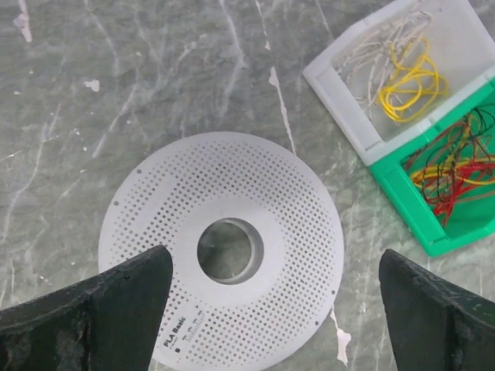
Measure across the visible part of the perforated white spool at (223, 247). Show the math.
Actual size: about 19.9 cm
Endpoints: (162, 148), (290, 355)
Apparent size = sqrt((290 - 162)^2 + (355 - 148)^2) = 243 px
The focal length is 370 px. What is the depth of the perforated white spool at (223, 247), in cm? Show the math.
Depth = focal length * actual size / apparent size = 370 * 19.9 / 243 = 30.3 cm
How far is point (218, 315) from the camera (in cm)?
29.6
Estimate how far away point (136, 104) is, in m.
0.358
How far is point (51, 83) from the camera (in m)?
0.339
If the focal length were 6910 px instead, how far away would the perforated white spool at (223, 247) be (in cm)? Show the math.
Depth = focal length * actual size / apparent size = 6910 * 19.9 / 243 = 565.9 cm
